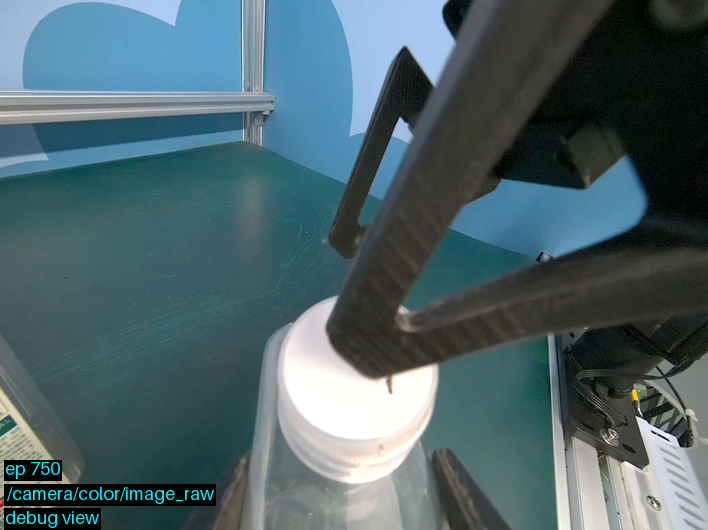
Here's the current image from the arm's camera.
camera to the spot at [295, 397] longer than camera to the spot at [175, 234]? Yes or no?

no

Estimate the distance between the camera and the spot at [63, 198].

14.6 in

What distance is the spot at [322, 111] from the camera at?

25.1 in

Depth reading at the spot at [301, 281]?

13.7 in

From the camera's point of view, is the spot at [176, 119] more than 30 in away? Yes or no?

no

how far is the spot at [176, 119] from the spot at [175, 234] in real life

12.3 in

